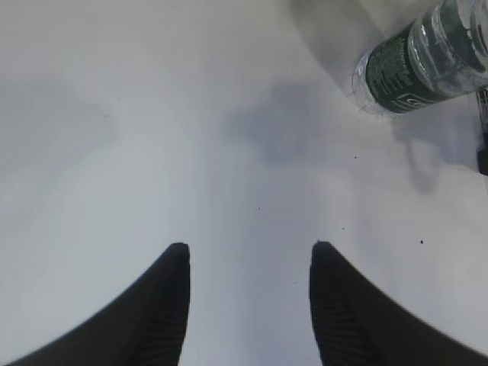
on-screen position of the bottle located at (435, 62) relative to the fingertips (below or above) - above
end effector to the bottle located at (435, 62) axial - 13.5 cm
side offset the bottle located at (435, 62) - right: 11.1 cm
